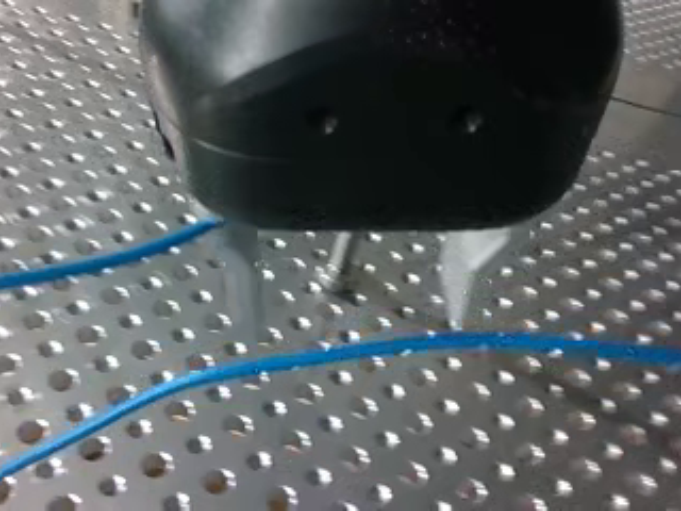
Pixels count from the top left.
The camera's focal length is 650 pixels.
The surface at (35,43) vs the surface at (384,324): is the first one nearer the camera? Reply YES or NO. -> NO
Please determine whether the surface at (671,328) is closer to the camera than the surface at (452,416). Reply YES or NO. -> NO
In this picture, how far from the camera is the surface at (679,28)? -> around 21.2 inches
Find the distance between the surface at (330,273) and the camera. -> around 10.3 inches
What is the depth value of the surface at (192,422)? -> around 8.2 inches
